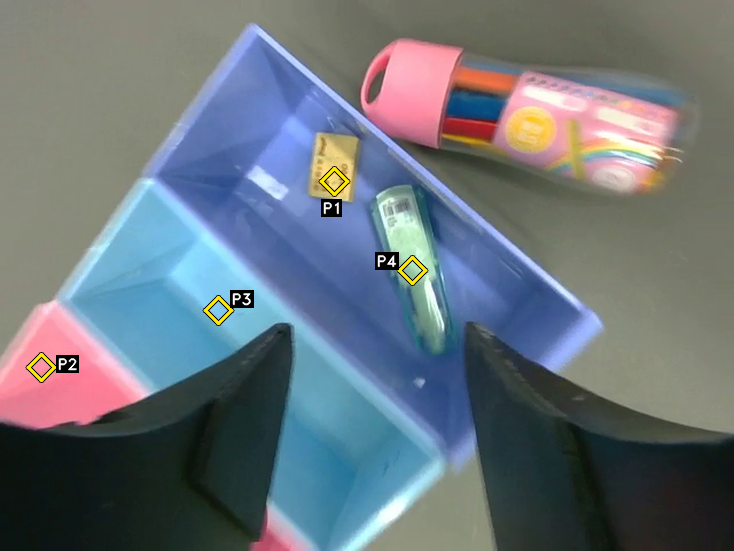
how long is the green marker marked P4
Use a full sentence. In the real world, the longest dimension of the green marker marked P4 is about 86 millimeters.
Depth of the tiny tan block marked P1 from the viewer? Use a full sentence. The estimated depth of the tiny tan block marked P1 from the camera is 224 millimeters.
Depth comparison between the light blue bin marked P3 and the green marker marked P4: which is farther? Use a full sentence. Seen from the camera, of the light blue bin marked P3 and the green marker marked P4 the further one is the light blue bin.
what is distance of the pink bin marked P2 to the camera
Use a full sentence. From where the picture was taken, the pink bin marked P2 is about 229 millimeters away.
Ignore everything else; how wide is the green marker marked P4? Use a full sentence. The estimated width of the green marker marked P4 is 24 millimeters.
